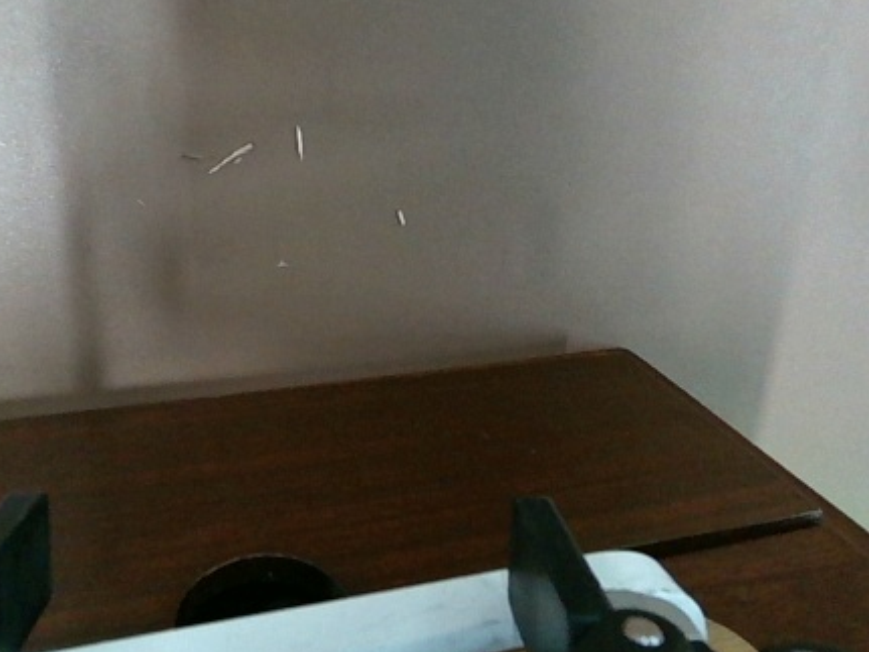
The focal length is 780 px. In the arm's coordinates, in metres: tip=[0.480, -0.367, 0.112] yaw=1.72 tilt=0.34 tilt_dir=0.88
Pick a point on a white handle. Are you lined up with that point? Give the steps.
White handle: at (343, 636)
Where the gripper would land: (221, 291)
Offset right in the image ≈ 0.007 m
Offset up in the image ≈ -0.006 m
Image right, in the arm's axes = (cos(yaw), sin(yaw)) = (cos(1.72), sin(1.72)) = (-0.149, 0.989)
Image up, in the arm's axes = (-sin(yaw), cos(yaw)) = (-0.989, -0.149)
Move = offset right × image right + offset up × image up = 0.007 × (-0.149, 0.989) + (-0.006) × (-0.989, -0.149) = (0.005, 0.008) m
New position = tip + move = (0.480, -0.367) + (0.005, 0.008) = (0.485, -0.359) m
Distance to move = √(0.005² + 0.008²) = 0.009 m
Lined up (within 0.02 m)? 0.009 < 0.02, so yes
